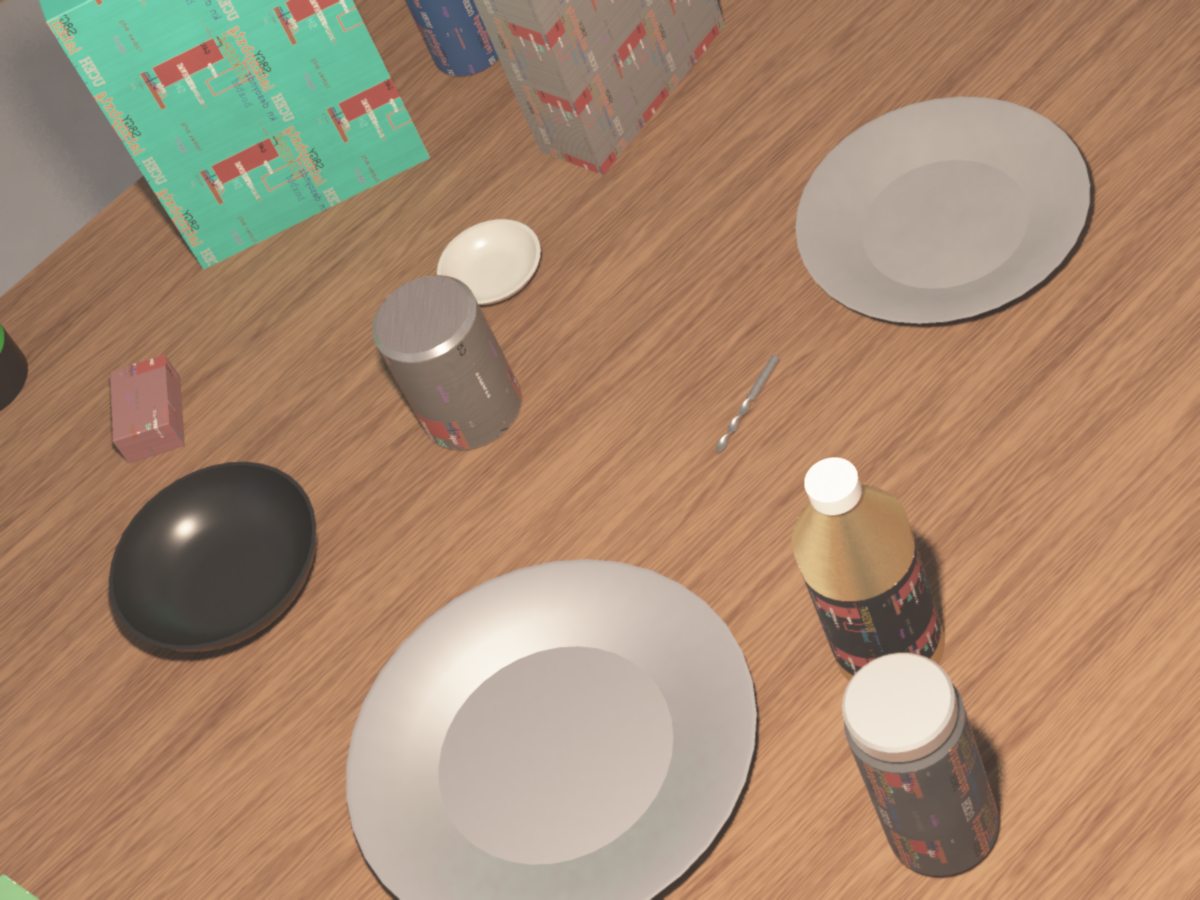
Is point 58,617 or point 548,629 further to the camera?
point 58,617

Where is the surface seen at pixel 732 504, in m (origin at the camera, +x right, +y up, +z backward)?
(0.088, -0.036, -1.588)

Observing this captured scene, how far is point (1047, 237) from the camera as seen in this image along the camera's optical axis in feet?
5.345

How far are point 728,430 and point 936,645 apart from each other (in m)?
0.237

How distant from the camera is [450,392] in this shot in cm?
162.3

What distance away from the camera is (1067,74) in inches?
67.96

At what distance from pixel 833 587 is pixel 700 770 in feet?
0.529

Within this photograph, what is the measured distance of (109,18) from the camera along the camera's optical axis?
166.3 cm

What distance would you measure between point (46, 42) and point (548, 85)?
181.3 centimetres

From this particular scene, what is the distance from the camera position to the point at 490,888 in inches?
57.44

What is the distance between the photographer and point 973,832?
1360 millimetres

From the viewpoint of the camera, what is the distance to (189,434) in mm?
1760

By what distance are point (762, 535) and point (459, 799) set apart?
0.855ft

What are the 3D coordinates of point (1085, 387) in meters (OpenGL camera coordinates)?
(0.316, 0.041, -1.564)

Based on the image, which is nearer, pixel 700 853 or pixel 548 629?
pixel 700 853

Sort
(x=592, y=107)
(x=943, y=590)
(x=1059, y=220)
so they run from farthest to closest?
(x=592, y=107) → (x=1059, y=220) → (x=943, y=590)

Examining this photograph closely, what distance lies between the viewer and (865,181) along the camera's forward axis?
1.708 metres
